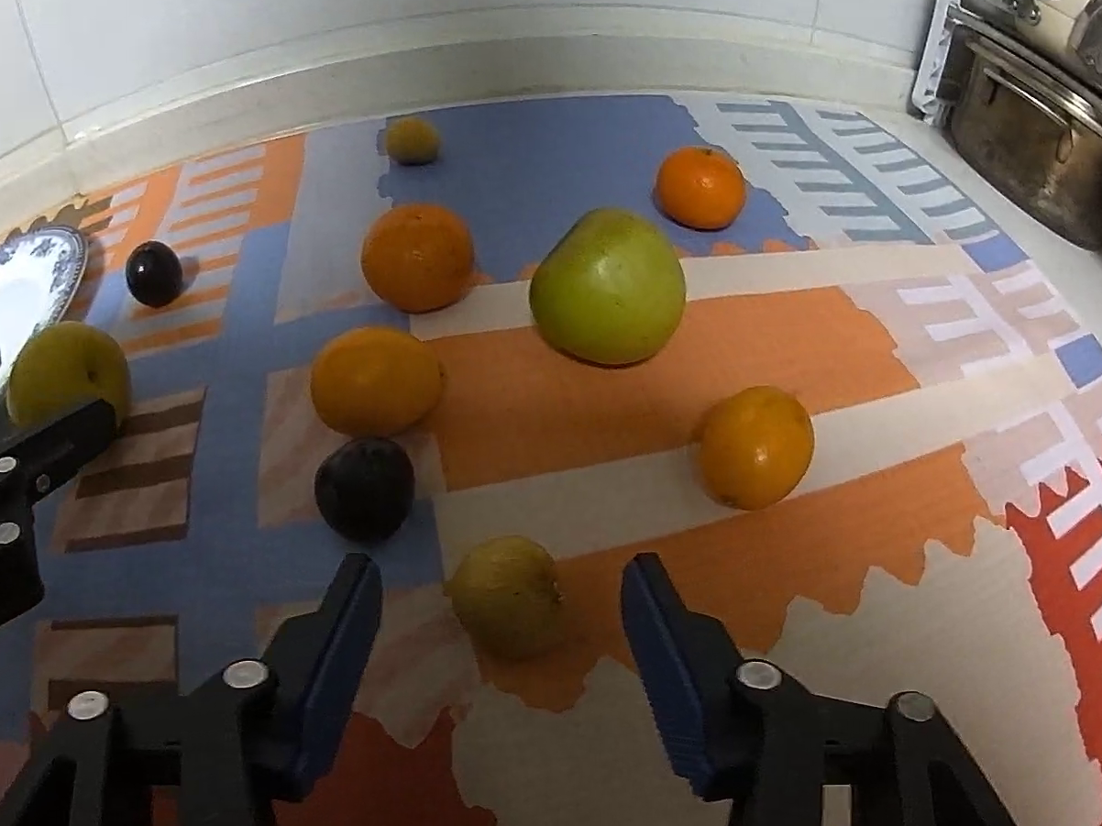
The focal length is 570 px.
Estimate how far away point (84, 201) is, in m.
0.295
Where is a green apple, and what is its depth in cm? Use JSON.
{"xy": [607, 297], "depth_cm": 15.6}
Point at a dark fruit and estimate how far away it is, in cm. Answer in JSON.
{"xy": [367, 479], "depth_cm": 13.5}
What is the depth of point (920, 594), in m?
0.128
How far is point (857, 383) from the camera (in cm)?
17.8
